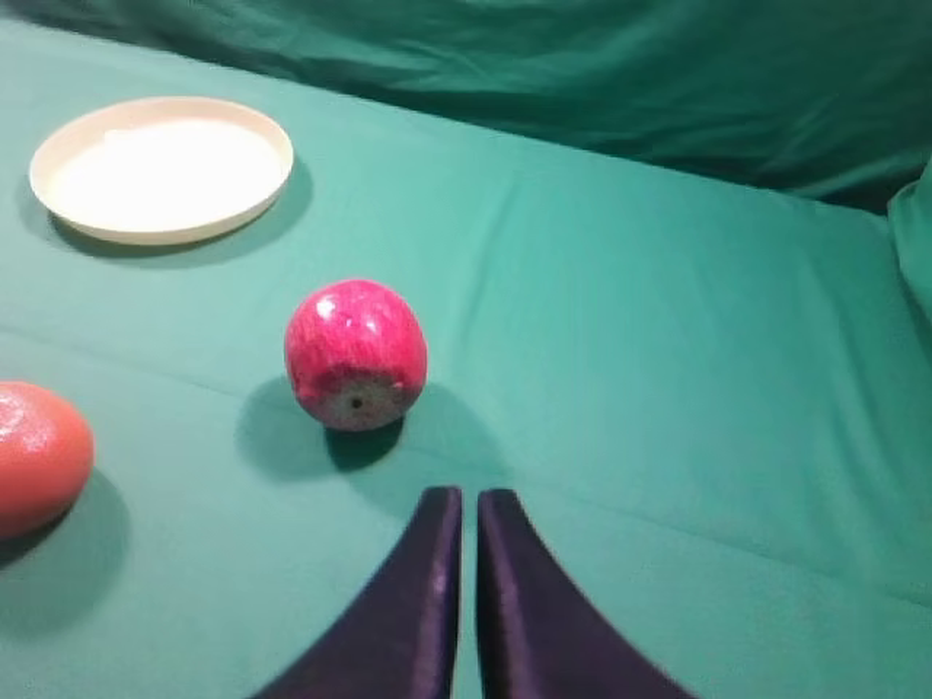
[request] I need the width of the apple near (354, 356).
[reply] 7.4 centimetres
